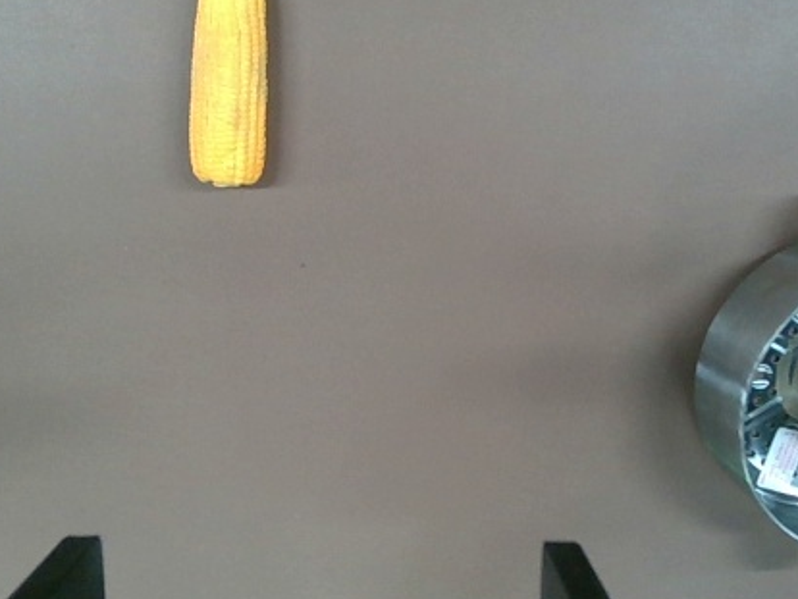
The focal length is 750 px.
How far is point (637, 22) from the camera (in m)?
0.528
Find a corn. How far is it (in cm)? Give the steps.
Location: (230, 26)
Edges: (191, 66), (264, 68)
Apparent size = √((264 - 191)² + (68 - 66)²) = 73 px
Physical size ≈ 4.8 cm
Depth = focal length × physical size / apparent size = 750 × 4.8 / 73 = 49.3 cm
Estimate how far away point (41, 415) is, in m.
0.588
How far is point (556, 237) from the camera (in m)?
0.566
